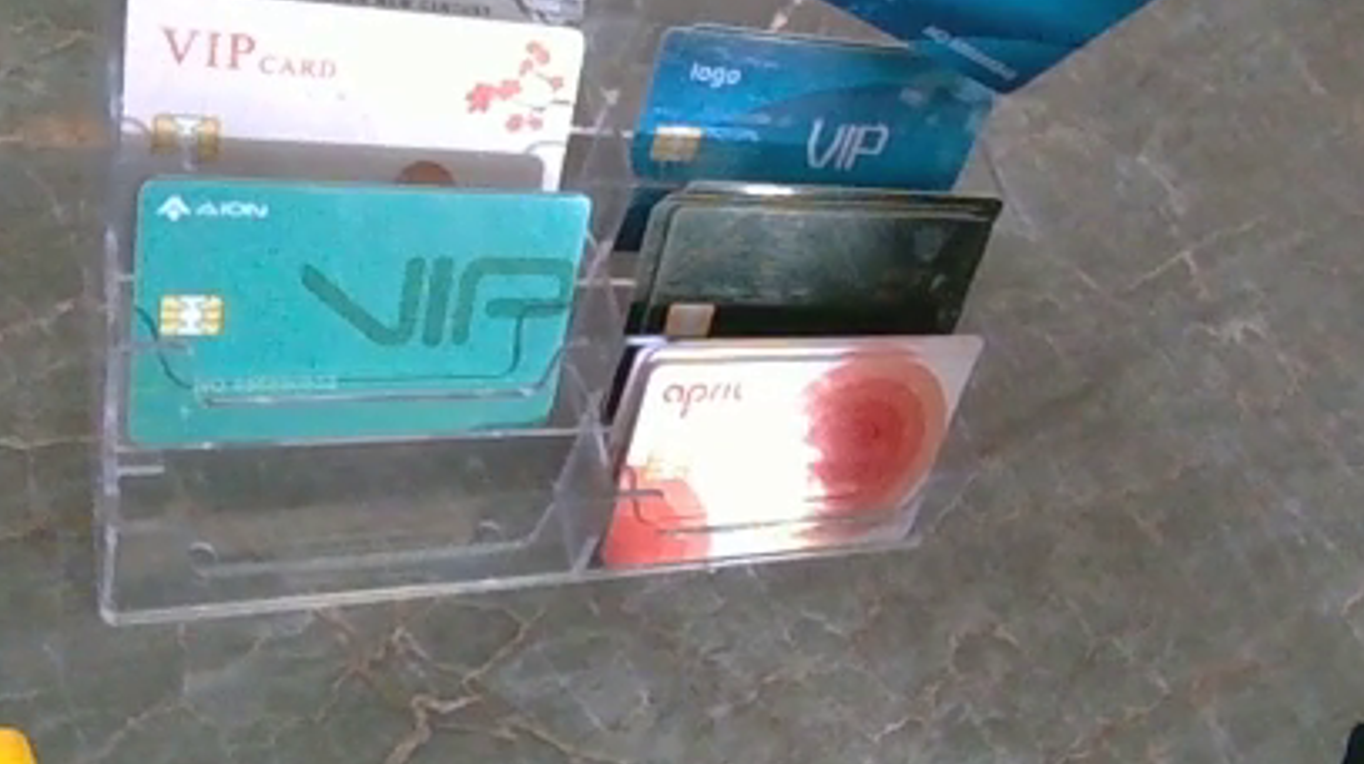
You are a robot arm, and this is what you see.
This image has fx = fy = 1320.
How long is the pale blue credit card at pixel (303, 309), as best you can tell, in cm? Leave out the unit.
8.5
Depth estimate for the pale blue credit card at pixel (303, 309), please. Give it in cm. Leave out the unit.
25.2
